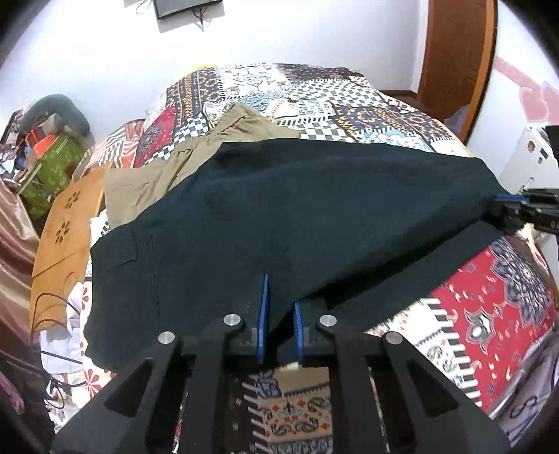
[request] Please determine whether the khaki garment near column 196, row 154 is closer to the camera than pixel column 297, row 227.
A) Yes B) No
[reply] B) No
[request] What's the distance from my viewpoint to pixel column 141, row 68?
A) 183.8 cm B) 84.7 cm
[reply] B) 84.7 cm
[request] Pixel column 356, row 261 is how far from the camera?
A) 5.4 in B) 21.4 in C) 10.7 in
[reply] A) 5.4 in
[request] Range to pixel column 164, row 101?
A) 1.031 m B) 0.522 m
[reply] B) 0.522 m
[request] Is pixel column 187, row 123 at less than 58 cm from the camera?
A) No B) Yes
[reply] B) Yes
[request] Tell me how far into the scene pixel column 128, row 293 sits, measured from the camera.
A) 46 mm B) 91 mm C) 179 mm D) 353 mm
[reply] C) 179 mm
